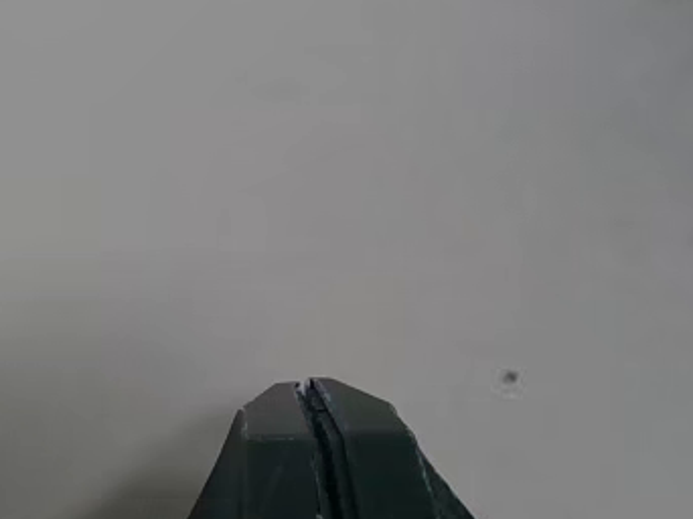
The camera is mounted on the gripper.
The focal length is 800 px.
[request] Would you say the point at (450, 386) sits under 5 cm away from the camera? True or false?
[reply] false
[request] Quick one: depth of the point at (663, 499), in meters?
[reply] ~0.114 m
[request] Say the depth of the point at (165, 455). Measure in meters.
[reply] ~0.101 m
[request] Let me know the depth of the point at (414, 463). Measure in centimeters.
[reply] ~7.1 cm
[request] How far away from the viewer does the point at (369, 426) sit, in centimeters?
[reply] ~7.5 cm
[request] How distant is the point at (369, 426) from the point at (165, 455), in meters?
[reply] ~0.037 m
